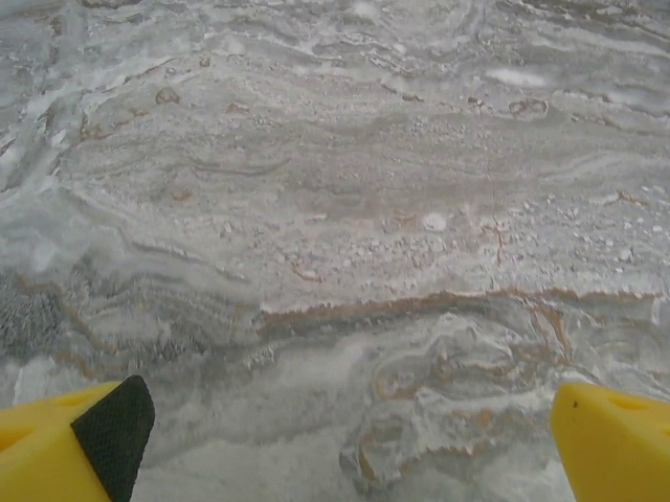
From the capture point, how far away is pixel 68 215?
0.640ft

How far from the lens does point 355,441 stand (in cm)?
14.4

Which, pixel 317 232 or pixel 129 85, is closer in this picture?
pixel 317 232

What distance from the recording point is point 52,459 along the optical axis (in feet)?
0.216

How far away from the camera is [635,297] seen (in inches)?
6.60

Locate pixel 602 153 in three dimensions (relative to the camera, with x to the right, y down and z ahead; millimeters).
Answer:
(133, -50, 206)

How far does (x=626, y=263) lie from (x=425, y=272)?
87mm

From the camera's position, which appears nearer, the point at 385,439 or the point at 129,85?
the point at 385,439

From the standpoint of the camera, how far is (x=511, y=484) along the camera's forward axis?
136mm

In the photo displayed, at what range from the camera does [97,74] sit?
24.6cm

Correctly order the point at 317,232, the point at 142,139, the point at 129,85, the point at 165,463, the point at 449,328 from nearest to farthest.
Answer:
the point at 165,463, the point at 449,328, the point at 317,232, the point at 142,139, the point at 129,85

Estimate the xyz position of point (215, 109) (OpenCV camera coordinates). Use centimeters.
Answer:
(-7.0, -7.9, 22.8)

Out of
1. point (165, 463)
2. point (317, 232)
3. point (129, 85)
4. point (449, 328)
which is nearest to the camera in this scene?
point (165, 463)

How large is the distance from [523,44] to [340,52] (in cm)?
11.3

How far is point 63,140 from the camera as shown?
219mm

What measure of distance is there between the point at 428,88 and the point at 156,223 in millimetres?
163

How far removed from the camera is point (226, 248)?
0.603 ft

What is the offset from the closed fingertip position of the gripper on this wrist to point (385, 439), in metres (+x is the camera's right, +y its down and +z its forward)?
(0.015, 0.031, 0.051)

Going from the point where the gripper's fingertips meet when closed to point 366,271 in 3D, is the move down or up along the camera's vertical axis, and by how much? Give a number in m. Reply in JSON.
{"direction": "up", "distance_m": 0.027}

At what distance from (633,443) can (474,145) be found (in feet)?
0.552

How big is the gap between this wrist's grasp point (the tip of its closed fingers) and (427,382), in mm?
69

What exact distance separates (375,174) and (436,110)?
0.056 metres

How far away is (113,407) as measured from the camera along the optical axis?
81mm

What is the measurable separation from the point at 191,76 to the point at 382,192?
0.140 metres

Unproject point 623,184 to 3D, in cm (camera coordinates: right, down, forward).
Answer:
(13.7, -3.2, 19.6)

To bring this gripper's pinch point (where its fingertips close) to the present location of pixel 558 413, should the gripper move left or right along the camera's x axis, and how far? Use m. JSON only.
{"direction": "right", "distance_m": 0.048}

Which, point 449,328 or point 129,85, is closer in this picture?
point 449,328
